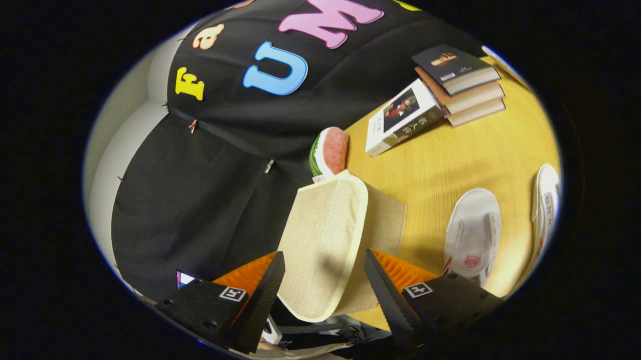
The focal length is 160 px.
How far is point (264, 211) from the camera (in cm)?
103.3
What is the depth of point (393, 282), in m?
0.081
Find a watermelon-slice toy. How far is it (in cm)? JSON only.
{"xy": [331, 150], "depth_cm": 57.8}
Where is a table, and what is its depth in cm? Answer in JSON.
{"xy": [440, 159], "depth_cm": 28.0}
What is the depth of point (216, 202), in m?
0.885
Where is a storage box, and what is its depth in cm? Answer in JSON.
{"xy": [387, 220], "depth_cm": 25.2}
